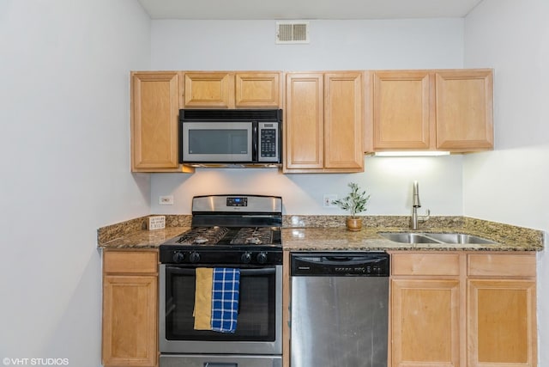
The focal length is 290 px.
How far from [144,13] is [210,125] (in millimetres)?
1232

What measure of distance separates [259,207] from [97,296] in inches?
53.4

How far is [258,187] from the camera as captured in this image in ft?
8.66

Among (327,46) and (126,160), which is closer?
(126,160)

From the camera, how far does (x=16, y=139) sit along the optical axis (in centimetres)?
128

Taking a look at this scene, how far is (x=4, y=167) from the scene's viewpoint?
1222 mm

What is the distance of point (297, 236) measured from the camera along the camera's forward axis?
2.22 meters

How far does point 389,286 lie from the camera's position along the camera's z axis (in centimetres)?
187

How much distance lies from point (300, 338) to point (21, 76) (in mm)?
2054

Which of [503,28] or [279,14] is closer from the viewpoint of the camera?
[503,28]

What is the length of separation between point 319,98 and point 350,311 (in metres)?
1.55

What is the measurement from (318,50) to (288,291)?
2.08m

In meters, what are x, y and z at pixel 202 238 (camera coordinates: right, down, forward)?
(-0.52, 0.40, 2.10)

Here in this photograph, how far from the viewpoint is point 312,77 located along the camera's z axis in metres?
2.25

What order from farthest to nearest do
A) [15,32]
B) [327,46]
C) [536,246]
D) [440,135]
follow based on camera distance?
[327,46] > [440,135] > [536,246] > [15,32]

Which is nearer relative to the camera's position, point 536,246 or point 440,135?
point 536,246

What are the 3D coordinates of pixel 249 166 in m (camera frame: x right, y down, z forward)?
(-0.22, -0.15, 2.51)

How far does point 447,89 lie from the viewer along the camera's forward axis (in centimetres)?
220

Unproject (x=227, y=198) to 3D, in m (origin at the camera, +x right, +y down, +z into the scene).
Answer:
(-0.43, 0.14, 2.63)

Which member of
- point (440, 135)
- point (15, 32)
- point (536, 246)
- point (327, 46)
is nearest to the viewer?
point (15, 32)

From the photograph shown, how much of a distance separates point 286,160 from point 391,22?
1634mm

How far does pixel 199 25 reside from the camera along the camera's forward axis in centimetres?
263

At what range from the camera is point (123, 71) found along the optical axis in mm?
2170
